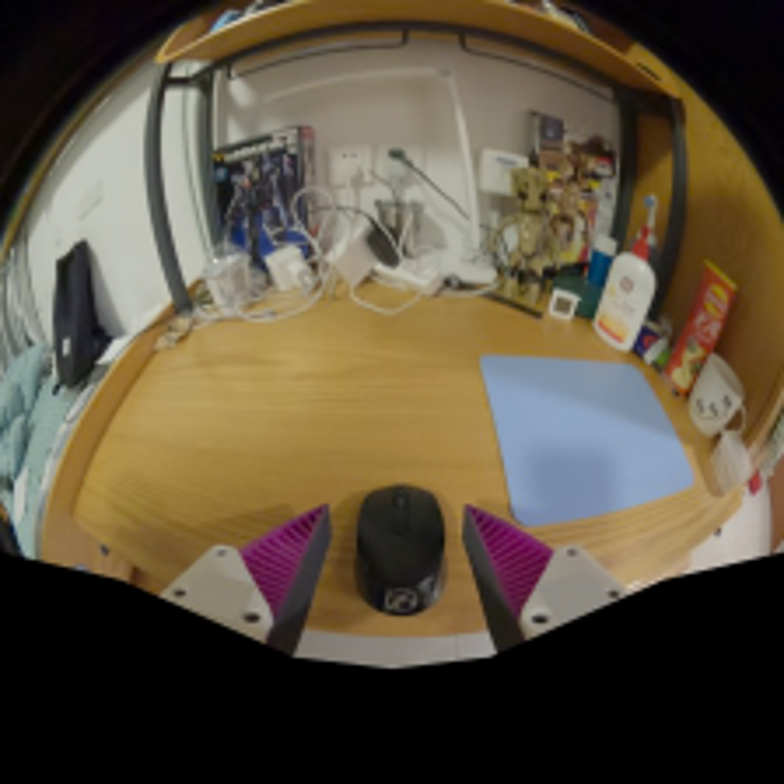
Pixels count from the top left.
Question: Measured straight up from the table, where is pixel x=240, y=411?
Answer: Approximately 0.0 cm

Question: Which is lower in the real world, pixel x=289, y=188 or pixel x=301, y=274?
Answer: Pixel x=301, y=274

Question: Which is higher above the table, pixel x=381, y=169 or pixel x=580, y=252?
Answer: Pixel x=381, y=169

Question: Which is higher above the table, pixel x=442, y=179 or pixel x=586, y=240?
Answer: Pixel x=442, y=179

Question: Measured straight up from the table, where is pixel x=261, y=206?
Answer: Approximately 15.3 cm

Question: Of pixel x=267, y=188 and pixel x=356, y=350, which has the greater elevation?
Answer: Pixel x=267, y=188

